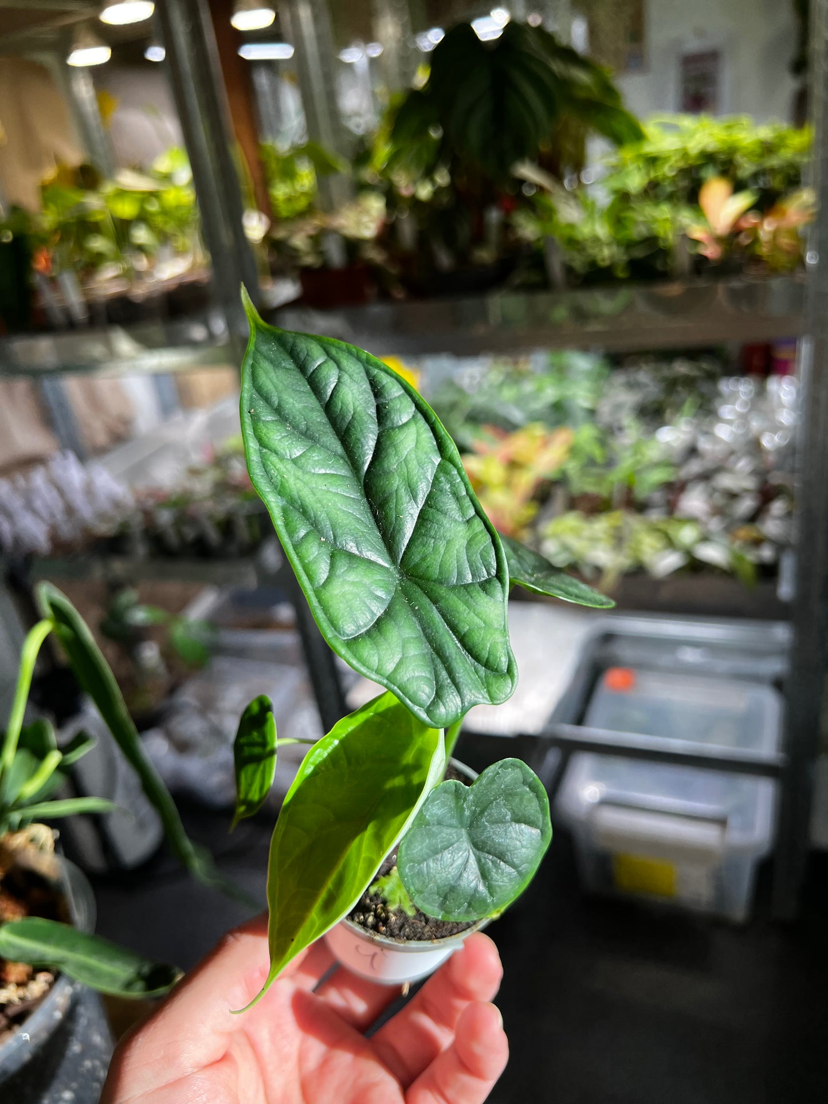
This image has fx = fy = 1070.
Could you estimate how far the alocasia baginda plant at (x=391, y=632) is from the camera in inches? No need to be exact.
13 inches
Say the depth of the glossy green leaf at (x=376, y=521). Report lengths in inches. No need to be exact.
14 inches
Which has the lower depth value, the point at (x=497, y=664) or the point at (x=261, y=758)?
The point at (x=497, y=664)
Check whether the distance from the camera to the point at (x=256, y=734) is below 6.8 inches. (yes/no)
No
